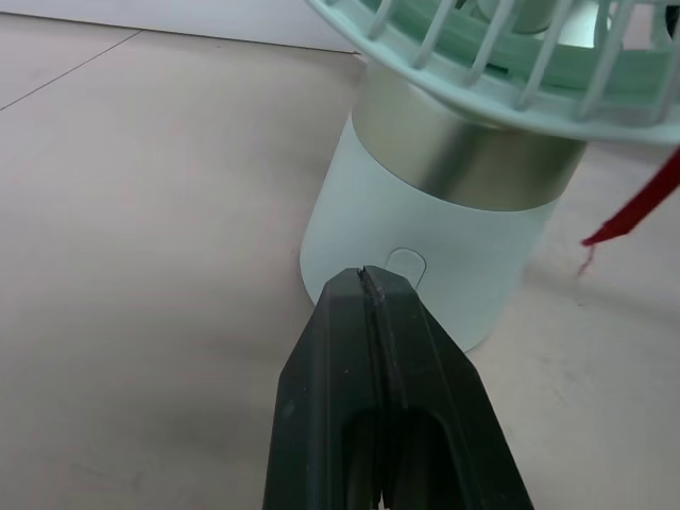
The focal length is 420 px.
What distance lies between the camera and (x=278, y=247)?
0.164 metres

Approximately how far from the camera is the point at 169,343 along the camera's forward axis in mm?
129

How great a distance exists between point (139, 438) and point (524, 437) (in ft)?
0.379

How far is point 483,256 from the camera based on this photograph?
12.2cm

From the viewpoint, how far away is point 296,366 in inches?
2.60

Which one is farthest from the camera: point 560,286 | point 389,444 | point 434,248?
point 560,286

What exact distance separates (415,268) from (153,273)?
9.2 cm

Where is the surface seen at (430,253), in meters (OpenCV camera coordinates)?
(0.026, -0.001, 0.121)

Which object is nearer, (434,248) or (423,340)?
(423,340)

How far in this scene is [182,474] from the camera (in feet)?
0.344

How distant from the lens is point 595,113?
0.074m

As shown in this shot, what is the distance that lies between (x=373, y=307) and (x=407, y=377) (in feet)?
0.053

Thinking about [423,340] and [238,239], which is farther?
[238,239]

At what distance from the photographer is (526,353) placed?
15.5cm

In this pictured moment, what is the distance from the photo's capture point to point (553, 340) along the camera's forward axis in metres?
0.161

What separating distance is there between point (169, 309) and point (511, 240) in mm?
110

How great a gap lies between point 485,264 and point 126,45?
26.7 centimetres

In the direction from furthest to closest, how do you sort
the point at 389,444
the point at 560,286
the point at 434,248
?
the point at 560,286 > the point at 434,248 > the point at 389,444

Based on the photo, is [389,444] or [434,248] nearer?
[389,444]

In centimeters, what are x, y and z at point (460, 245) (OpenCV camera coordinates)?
(3.4, -0.3, 11.9)

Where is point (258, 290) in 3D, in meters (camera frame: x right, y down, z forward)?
(-0.029, 0.013, 0.149)

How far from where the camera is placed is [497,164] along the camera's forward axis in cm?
10.4

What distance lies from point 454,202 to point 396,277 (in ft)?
0.121
